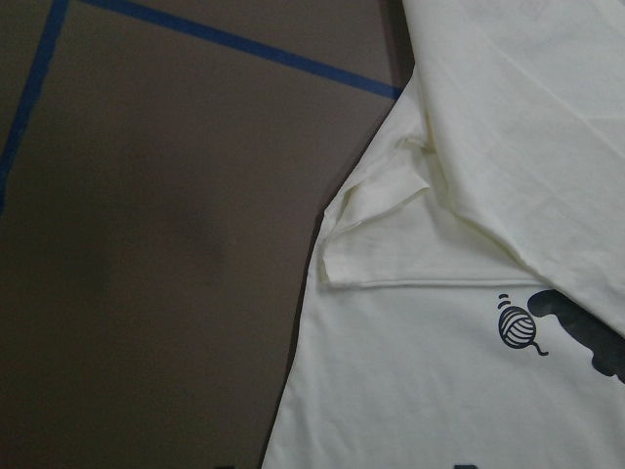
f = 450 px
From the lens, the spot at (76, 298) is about 10 in away.
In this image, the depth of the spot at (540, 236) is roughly 14 in.
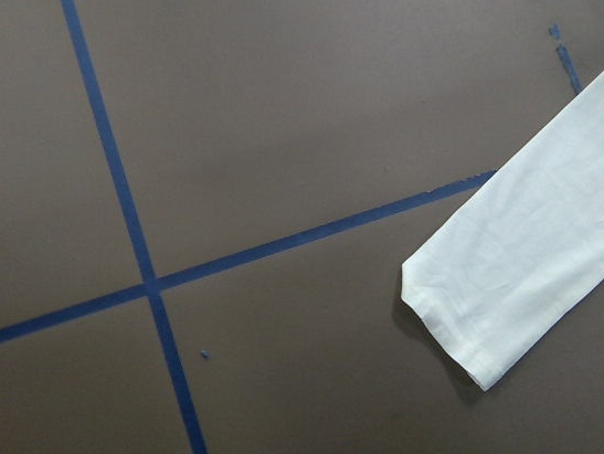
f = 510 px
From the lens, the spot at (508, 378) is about 16 in away.
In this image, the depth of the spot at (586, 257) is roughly 17 in.
